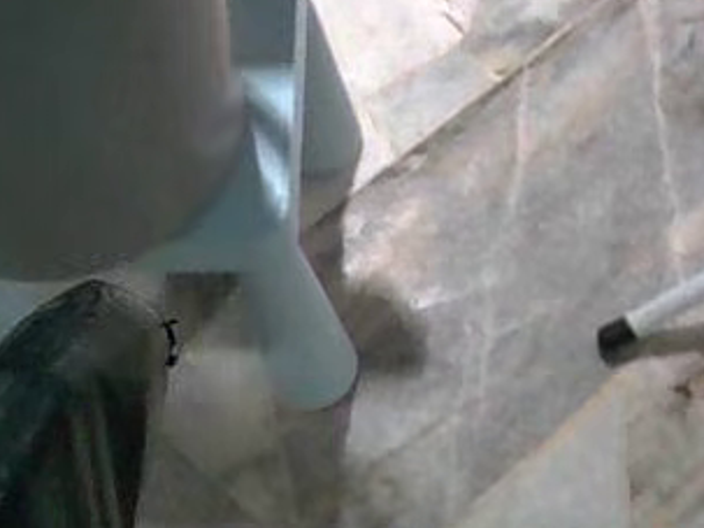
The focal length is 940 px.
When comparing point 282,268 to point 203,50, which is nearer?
point 203,50

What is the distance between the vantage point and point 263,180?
2.064ft

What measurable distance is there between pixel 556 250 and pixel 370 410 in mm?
234

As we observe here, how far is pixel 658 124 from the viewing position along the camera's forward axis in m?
0.945

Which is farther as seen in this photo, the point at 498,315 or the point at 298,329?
the point at 498,315

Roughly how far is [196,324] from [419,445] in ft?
0.774

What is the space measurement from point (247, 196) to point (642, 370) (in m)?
0.414

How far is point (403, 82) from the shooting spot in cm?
98.4

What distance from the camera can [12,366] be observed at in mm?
77

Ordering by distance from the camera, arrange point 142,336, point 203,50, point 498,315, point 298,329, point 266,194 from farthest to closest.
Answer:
point 498,315
point 298,329
point 266,194
point 203,50
point 142,336

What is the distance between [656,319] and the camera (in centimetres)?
81.2

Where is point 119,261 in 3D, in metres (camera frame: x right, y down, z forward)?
(-0.142, 0.000, 0.586)

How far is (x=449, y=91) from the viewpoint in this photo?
97.6 cm

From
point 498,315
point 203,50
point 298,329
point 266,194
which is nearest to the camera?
point 203,50

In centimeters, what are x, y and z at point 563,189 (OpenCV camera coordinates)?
(20.5, -7.1, 91.8)

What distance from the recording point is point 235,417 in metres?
0.841

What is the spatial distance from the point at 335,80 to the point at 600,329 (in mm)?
324

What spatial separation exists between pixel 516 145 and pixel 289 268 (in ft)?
1.211

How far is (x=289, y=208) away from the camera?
0.629m

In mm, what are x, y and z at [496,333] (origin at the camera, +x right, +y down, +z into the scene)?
(131, 65, 857)

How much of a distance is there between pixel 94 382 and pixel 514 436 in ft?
2.521

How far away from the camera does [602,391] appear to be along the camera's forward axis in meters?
0.828

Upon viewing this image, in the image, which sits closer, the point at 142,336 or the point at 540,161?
the point at 142,336
